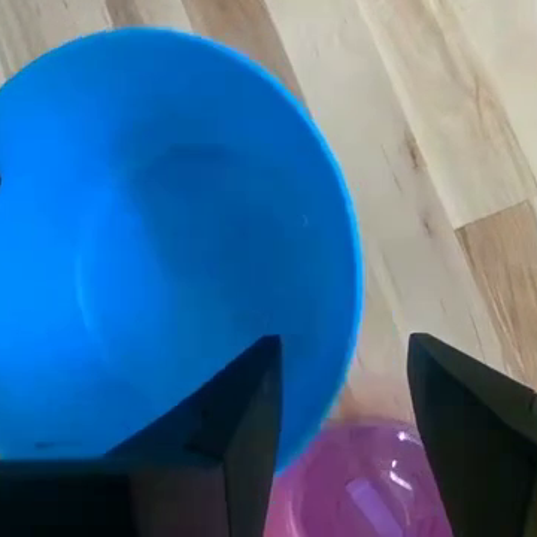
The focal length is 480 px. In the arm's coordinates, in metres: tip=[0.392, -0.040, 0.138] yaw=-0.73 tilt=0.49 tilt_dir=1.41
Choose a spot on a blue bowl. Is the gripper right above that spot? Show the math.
Blue bowl: pixel (158, 245)
Where the gripper would land: (355, 354)
Gap right in the picture ≈ -0.068 m
Gap up in the picture ≈ 0.029 m
Picture right, in the arm's axes = (cos(yaw), sin(yaw)) = (cos(-0.73), sin(-0.73)) = (0.745, -0.667)
Picture up, in the arm's axes = (-sin(yaw), cos(yaw)) = (0.667, 0.745)
Move = gap right × picture right + gap up × picture up = -0.068 × (0.745, -0.667) + 0.029 × (0.667, 0.745) = (-0.031, 0.067) m
New position = tip + move = (0.392, -0.040) + (-0.031, 0.067) = (0.361, 0.027) m
Length of the move = √((-0.031)² + 0.067²) = 0.074 m
Lined up (within 0.02 m)? 0.074 ≥ 0.02, so no
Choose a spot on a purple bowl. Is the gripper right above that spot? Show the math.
Purple bowl: pixel (354, 491)
Where the gripper would land: (355, 354)
Gap right in the picture ≈ -0.029 m
Gap up in the picture ≈ -0.089 m
Picture right, in the arm's axes = (cos(yaw), sin(yaw)) = (cos(-0.73), sin(-0.73)) = (0.745, -0.667)
Picture up, in the arm's axes = (-sin(yaw), cos(yaw)) = (0.667, 0.745)
Move = gap right × picture right + gap up × picture up = -0.029 × (0.745, -0.667) + (-0.089) × (0.667, 0.745) = (-0.081, -0.047) m
New position = tip + move = (0.392, -0.040) + (-0.081, -0.047) = (0.311, -0.087) m
Length of the move = √((-0.081)² + (-0.047)²) = 0.094 m
Lined up (within 0.02 m)? 0.094 ≥ 0.02, so no
